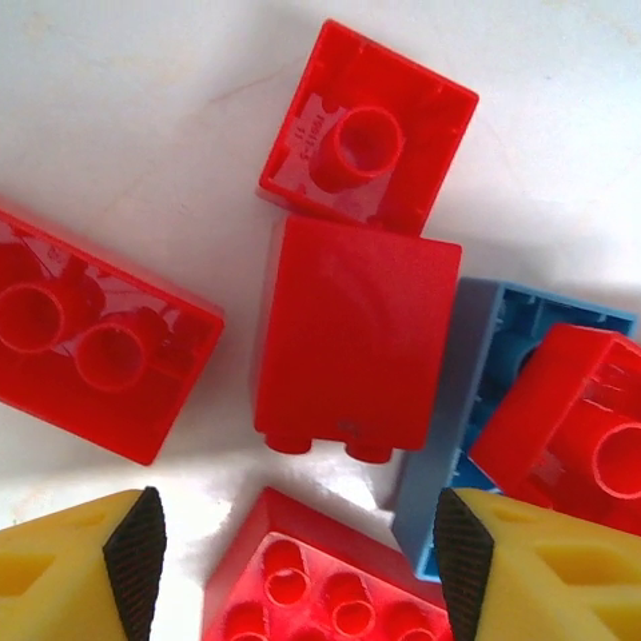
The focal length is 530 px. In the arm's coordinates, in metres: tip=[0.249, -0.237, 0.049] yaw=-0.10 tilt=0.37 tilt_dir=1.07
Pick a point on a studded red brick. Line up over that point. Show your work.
Studded red brick: at (323, 594)
Spot straight below the gripper: (279, 451)
Offset right in the image ≈ 0.007 m
Offset up in the image ≈ -0.025 m
Image right, in the arm's axes = (cos(yaw), sin(yaw)) = (cos(-0.10), sin(-0.10)) = (0.995, -0.100)
Image up, in the arm's axes = (-sin(yaw), cos(yaw)) = (0.100, 0.995)
Move = offset right × image right + offset up × image up = 0.007 × (0.995, -0.100) + (-0.025) × (0.100, 0.995) = (0.004, -0.026) m
Goal = tip + move = (0.249, -0.237) + (0.004, -0.026) = (0.253, -0.263) m
Length of the move = √(0.004² + (-0.026)²) = 0.026 m
Lined up before moving (within 0.02 m)? 0.026 ≥ 0.02, so no
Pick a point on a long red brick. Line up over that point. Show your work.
Long red brick: at (36, 307)
Spot straight below the gripper: (279, 451)
Offset right in the image ≈ -0.045 m
Offset up in the image ≈ 0.038 m
Image right, in the arm's axes = (cos(yaw), sin(yaw)) = (cos(-0.10), sin(-0.10)) = (0.995, -0.100)
Image up, in the arm's axes = (-sin(yaw), cos(yaw)) = (0.100, 0.995)
Move = offset right × image right + offset up × image up = -0.045 × (0.995, -0.100) + 0.038 × (0.100, 0.995) = (-0.041, 0.042) m
Goal = tip + move = (0.249, -0.237) + (-0.041, 0.042) = (0.208, -0.195) m
Length of the move = √((-0.041)² + 0.042²) = 0.059 m
Lined up before moving (within 0.02 m)? 0.059 ≥ 0.02, so no
